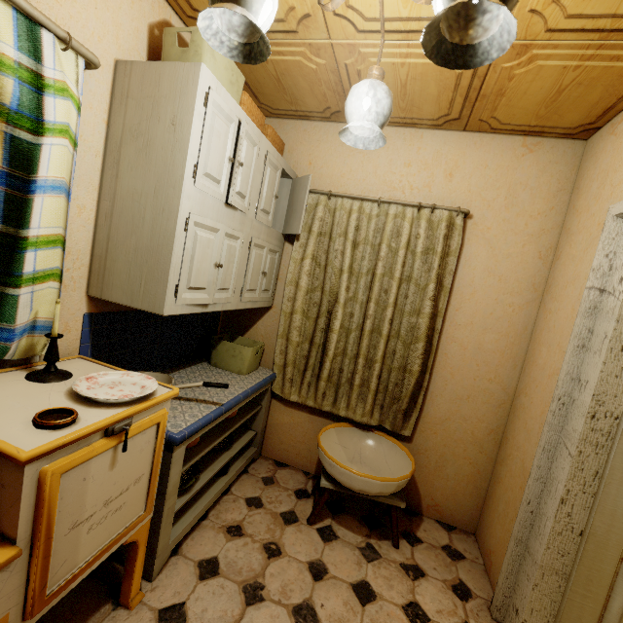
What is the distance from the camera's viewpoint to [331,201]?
2.46 m

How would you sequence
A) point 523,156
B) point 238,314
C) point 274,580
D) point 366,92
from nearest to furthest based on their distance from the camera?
point 366,92
point 274,580
point 523,156
point 238,314

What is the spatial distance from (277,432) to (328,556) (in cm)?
104

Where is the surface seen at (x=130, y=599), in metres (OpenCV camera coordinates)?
(-0.84, 1.34, 1.45)

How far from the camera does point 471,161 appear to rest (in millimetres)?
2266

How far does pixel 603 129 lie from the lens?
190cm

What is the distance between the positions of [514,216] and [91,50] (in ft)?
8.48

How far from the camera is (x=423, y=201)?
2365mm

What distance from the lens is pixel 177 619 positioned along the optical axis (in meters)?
1.44

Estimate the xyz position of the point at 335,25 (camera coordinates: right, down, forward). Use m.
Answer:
(0.12, -1.44, 1.57)

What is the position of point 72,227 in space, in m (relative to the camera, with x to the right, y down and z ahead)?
(-1.10, -0.39, 1.44)

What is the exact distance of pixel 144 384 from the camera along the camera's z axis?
4.44 feet

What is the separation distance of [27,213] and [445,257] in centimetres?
226

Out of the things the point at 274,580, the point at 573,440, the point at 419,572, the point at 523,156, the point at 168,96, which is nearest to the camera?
the point at 168,96

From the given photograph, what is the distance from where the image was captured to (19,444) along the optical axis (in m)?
0.87

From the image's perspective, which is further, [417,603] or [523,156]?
[523,156]

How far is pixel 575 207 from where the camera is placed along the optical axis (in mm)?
2014

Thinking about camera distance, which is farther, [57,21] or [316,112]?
[316,112]

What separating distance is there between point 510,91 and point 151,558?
3.17 m

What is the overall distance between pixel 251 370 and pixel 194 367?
1.46ft

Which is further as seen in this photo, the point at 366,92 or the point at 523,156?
the point at 523,156

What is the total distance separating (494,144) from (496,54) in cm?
179

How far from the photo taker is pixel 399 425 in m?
2.40
